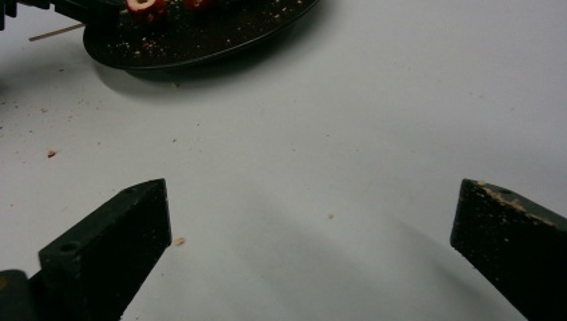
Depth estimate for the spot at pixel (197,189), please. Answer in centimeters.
Roughly 14.7 centimeters
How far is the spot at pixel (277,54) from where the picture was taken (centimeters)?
Roughly 20.8 centimeters
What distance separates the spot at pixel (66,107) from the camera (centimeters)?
Roughly 21.5 centimeters
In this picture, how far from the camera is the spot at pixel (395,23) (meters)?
Roughly 0.205 meters
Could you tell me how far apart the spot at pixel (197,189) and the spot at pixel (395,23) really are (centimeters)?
Roughly 17.6 centimeters
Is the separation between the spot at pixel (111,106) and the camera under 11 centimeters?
Nope
